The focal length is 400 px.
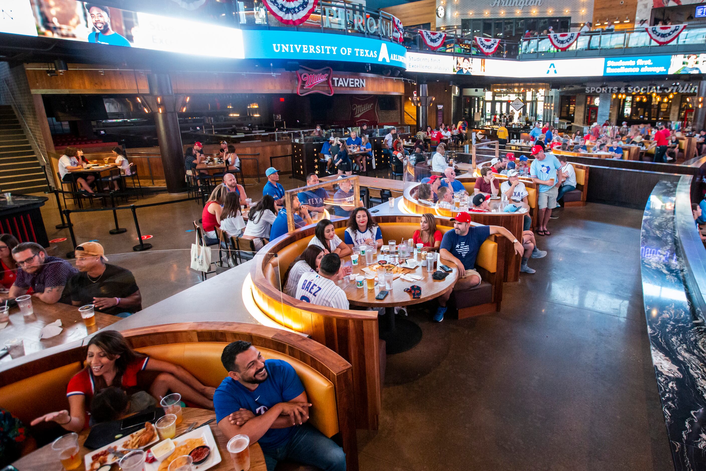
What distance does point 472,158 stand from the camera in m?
10.6

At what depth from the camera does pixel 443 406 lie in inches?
135

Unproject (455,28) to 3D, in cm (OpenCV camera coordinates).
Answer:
(501, -1012, 1970)

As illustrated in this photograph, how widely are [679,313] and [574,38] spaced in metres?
18.7

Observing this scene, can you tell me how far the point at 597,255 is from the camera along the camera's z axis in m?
6.53

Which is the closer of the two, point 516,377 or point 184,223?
point 516,377

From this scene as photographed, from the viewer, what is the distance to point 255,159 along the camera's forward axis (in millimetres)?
14227

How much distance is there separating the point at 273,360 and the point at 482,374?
2.23 meters

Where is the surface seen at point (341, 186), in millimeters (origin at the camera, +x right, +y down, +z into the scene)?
(-172, -724, 6008)

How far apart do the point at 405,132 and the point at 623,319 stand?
16.2 metres

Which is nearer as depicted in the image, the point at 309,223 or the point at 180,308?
the point at 180,308

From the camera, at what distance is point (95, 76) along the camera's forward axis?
11484mm

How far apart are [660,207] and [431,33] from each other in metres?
12.4

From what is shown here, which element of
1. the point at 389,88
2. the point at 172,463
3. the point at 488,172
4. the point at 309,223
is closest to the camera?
the point at 172,463

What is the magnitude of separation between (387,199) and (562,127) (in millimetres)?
21124

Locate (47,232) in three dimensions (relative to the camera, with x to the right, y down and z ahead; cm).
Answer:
(-659, -7, 869)

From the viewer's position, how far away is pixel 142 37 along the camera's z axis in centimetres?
811

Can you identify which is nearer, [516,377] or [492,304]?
[516,377]

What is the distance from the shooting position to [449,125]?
2355 centimetres

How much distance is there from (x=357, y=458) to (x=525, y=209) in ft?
14.1

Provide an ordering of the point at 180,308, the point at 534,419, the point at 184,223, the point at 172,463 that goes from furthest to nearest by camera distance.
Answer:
the point at 184,223 → the point at 180,308 → the point at 534,419 → the point at 172,463

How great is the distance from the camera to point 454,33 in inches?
857

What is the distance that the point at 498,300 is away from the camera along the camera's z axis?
4883 mm
